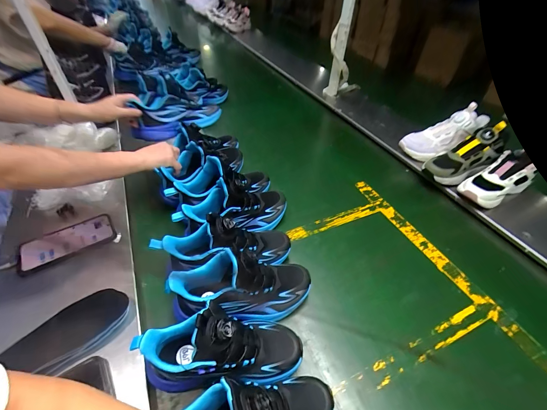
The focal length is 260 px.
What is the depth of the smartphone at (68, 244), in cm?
51.7
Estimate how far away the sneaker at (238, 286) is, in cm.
41.7
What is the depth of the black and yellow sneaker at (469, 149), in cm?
72.6
